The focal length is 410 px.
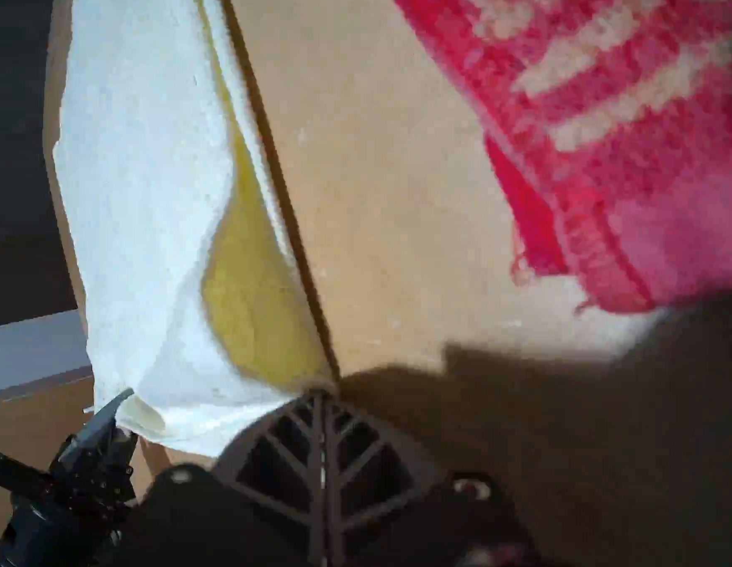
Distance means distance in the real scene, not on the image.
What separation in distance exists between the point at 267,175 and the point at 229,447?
0.078 m

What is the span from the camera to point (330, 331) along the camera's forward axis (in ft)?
0.385

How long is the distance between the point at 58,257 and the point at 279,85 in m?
2.210

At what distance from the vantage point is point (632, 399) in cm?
6.3

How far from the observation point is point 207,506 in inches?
2.53

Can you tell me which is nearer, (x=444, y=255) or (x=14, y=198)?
(x=444, y=255)

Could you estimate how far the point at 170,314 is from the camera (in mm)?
210

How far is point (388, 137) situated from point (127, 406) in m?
0.299

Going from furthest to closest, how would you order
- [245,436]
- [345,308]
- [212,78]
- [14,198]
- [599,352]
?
[14,198], [212,78], [345,308], [245,436], [599,352]

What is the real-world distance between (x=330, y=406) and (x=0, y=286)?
221.7cm

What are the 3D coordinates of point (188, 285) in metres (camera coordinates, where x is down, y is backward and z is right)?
(0.001, -0.182, -0.082)

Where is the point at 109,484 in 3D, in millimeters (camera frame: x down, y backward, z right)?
(168, -297, -209)

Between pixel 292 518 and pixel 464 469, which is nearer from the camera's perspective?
pixel 292 518

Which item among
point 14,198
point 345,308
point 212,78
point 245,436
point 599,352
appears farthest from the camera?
point 14,198

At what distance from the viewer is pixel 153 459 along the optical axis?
13.96 inches

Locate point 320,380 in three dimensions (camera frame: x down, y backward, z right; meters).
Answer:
(0.030, -0.125, -0.014)

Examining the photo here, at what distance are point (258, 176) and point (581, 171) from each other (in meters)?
0.094

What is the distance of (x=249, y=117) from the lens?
0.121 m

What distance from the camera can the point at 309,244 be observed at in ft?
0.378

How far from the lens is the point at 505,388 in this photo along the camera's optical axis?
0.080 metres

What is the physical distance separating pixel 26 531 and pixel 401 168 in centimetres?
35.5

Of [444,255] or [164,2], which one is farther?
[164,2]

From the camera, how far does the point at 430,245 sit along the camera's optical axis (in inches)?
3.38
